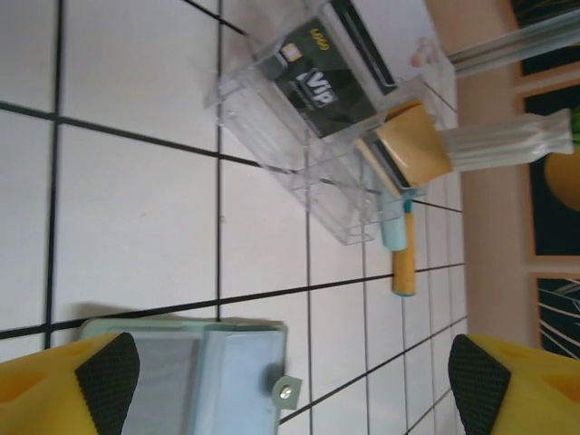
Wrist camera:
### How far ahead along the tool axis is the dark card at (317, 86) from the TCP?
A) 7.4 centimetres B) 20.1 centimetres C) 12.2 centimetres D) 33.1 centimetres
B) 20.1 centimetres

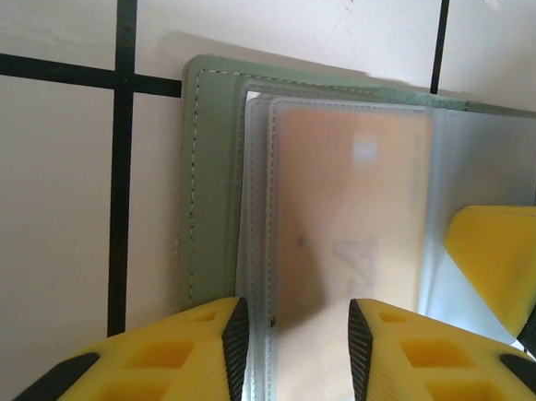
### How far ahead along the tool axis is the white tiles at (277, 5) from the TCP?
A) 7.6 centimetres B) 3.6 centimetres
B) 3.6 centimetres

